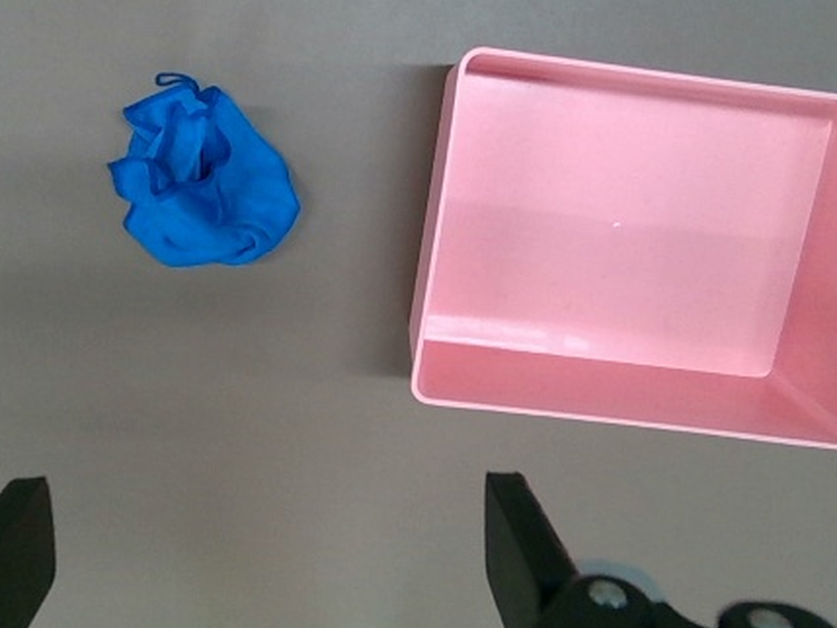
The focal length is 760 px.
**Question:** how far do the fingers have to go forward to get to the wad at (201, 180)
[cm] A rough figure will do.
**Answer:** Around 40 cm.

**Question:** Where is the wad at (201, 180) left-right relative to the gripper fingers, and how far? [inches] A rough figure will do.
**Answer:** Left: 3 in.

